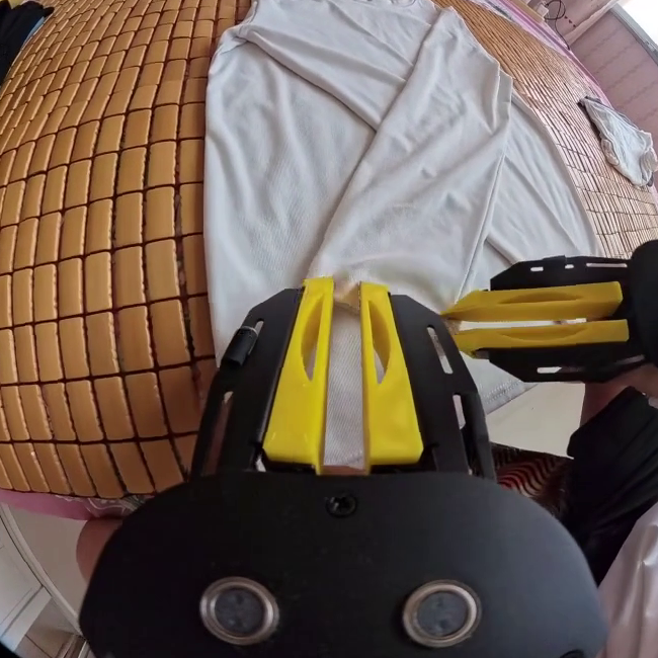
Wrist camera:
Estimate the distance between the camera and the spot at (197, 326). approximately 18.5 cm
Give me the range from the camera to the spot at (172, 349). approximately 17.9 cm
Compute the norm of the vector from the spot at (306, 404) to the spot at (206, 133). approximately 23.8 cm
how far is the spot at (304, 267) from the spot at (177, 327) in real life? approximately 10.0 cm
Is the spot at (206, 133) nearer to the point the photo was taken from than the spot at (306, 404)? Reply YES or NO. NO
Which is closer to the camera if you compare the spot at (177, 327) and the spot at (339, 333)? the spot at (177, 327)
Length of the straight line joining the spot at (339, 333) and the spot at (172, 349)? approximately 11.8 cm
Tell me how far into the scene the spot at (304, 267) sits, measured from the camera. approximately 20.8 cm
